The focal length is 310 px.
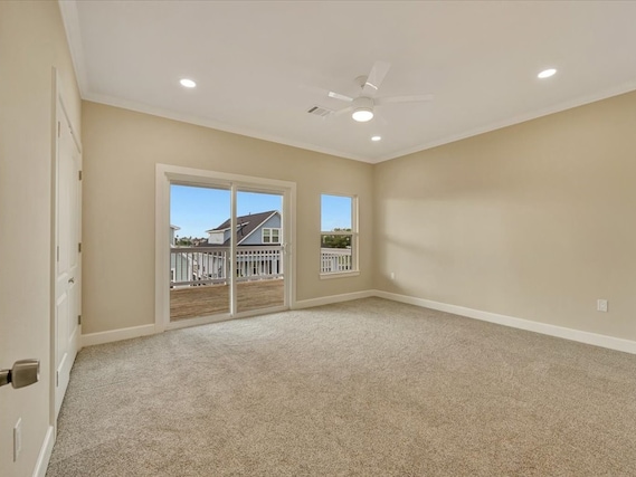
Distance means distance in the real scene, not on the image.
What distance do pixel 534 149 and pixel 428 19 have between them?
8.13 ft

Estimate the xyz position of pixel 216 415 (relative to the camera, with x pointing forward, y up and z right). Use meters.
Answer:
(2.04, -1.17, -0.68)

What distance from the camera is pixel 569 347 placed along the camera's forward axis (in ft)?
10.5

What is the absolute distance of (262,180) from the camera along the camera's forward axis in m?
4.52

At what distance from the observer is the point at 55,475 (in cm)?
155

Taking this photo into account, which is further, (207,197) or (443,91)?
(207,197)

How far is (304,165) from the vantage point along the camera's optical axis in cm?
501

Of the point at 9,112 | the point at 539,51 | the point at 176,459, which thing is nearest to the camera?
the point at 9,112

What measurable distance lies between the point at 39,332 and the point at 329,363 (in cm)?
210

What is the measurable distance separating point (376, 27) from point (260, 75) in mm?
1182

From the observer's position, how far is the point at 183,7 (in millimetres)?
2112

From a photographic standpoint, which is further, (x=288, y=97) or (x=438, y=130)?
(x=438, y=130)

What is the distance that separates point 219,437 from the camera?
1823 millimetres

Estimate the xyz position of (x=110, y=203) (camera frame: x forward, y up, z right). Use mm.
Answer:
(3389, 380, -2281)

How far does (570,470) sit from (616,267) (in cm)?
256

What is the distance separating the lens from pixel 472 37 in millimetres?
2365

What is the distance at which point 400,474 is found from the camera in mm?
1538

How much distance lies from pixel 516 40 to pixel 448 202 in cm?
254

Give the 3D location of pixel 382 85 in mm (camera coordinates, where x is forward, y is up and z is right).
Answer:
(3080, 1545, 654)

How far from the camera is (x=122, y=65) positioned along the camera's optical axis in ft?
9.15

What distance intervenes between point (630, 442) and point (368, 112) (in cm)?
300

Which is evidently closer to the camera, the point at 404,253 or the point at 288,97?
the point at 288,97

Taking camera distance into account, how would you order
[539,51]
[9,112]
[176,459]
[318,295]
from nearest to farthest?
[9,112], [176,459], [539,51], [318,295]
